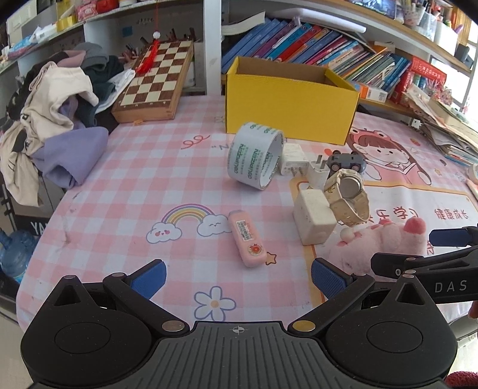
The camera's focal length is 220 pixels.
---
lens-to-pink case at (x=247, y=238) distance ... 229 mm
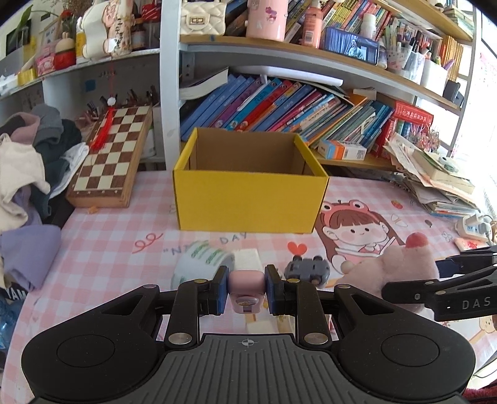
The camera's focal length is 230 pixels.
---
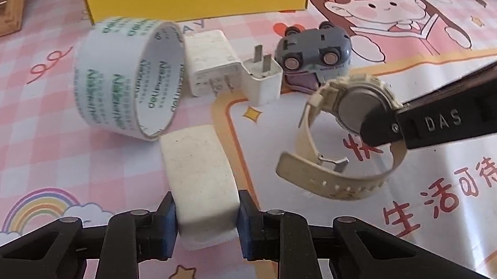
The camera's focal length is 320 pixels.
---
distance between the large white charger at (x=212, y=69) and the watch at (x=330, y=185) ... 128 mm
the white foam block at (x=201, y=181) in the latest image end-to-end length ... 58 mm
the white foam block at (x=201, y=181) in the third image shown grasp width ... 28 mm
